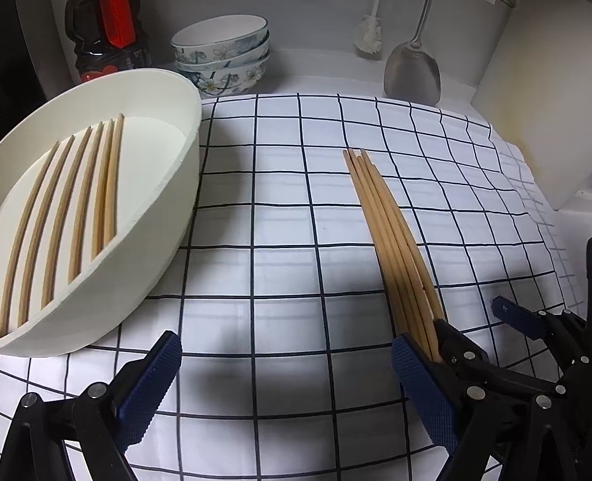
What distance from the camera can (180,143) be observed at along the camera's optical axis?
0.724 feet

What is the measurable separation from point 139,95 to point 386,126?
0.276m

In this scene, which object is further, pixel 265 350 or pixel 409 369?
pixel 265 350

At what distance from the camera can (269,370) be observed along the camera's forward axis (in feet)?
0.497

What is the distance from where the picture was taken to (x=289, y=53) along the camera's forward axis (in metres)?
0.343

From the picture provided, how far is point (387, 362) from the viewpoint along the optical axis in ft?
0.523

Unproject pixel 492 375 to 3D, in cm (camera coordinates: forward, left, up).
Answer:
(10.1, -10.2, -6.7)

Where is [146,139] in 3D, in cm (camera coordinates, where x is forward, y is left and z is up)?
(22.5, 14.3, 10.0)

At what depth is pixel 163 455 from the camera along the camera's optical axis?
4.36 inches

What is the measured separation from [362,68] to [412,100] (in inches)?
4.33

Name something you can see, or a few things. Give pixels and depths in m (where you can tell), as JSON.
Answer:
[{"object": "white cutting board", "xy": [556, 93]}, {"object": "checked cloth", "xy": [287, 210], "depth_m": 0.219}, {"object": "white brush", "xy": [370, 40], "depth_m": 0.318}, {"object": "metal spatula", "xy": [413, 71], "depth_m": 0.294}, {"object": "dark sauce bottle", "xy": [108, 26]}, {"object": "cream oval tray", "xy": [180, 107], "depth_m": 0.207}]

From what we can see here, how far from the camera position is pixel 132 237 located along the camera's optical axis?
0.108m

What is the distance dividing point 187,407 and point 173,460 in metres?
0.037

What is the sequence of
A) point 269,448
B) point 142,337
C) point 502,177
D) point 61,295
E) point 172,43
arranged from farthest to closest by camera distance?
point 502,177
point 172,43
point 142,337
point 269,448
point 61,295

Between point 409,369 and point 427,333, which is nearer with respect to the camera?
point 409,369

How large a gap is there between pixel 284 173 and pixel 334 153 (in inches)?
2.37

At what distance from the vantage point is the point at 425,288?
190 millimetres

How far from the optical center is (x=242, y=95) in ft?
1.005
